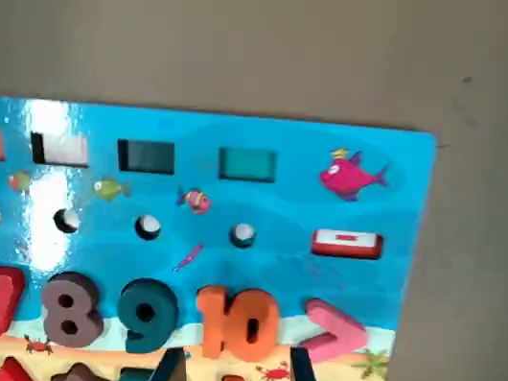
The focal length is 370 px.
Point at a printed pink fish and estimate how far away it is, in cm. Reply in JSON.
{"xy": [197, 201], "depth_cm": 18.3}
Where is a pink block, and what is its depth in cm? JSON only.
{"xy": [345, 336], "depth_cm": 19.3}
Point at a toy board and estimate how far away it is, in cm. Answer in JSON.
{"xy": [126, 234], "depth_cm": 19.0}
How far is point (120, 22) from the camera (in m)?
0.162
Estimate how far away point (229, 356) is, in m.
0.210
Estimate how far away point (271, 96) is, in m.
0.169
